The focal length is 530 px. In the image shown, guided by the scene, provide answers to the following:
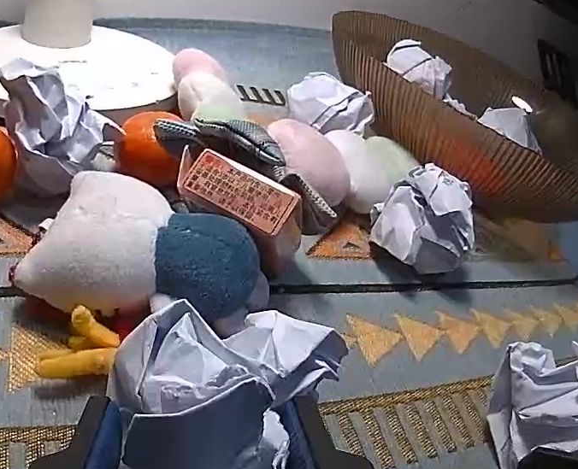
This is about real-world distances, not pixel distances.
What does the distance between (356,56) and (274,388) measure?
0.255 metres

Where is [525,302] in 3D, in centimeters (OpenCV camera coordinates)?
(14.1, 3.7, 28.7)

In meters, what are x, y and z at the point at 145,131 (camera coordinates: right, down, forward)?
(-0.065, -0.049, 0.236)

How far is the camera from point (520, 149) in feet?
0.886

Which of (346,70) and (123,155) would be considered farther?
(346,70)

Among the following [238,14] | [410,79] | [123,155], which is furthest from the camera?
[238,14]

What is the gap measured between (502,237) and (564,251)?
7.3cm

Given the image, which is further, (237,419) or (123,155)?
(123,155)

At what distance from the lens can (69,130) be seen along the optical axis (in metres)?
0.198

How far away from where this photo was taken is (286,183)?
0.203 metres

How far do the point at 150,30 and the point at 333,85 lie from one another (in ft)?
0.628

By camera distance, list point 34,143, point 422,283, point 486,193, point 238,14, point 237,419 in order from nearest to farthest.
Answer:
point 237,419 → point 34,143 → point 422,283 → point 486,193 → point 238,14

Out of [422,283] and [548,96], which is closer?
[422,283]

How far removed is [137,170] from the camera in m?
0.237

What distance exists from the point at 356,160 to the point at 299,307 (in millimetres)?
100

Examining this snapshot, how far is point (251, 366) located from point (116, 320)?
0.217 ft

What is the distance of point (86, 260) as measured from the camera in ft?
0.518

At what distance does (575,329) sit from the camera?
0.287 m

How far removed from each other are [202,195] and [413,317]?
0.119 meters

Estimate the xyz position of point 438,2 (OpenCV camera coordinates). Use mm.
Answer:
(163, -240, 497)

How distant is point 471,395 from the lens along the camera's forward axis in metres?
0.212

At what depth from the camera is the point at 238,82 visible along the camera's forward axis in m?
0.400

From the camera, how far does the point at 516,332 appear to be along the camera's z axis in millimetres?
261
